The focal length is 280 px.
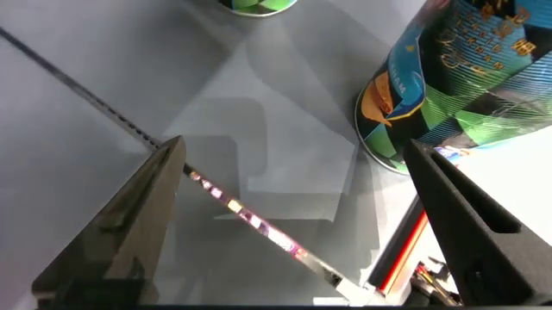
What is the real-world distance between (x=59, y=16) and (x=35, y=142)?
8.8 centimetres

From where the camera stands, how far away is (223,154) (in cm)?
16.2

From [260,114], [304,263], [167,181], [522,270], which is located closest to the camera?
[522,270]

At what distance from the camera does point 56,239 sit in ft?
0.49

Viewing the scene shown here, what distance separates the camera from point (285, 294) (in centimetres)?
14.1

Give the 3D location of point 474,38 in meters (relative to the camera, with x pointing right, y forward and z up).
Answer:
(0.059, 0.084, 0.036)

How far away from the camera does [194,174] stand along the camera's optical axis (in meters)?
0.16

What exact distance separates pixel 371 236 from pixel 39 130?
7.75 inches

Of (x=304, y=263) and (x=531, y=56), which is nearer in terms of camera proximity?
(x=531, y=56)

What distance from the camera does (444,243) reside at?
0.10 meters

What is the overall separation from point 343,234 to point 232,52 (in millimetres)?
128

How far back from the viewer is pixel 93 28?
185 mm

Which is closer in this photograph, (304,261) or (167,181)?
(167,181)

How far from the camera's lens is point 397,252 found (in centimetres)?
14.6

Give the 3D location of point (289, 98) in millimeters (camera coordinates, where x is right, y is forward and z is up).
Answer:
(8, 171, 38)

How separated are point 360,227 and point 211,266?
0.08 metres

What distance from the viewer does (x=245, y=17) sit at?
0.19 metres

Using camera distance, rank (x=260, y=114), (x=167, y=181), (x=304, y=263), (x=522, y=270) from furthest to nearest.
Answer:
(x=260, y=114) → (x=304, y=263) → (x=167, y=181) → (x=522, y=270)

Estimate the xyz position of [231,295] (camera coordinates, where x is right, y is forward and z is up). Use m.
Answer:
(-0.022, 0.142, -0.066)

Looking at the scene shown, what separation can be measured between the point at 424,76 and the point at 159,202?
0.10 m

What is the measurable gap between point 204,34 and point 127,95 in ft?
0.20

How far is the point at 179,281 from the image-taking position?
0.14 metres

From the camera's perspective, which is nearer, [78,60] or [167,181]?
[167,181]
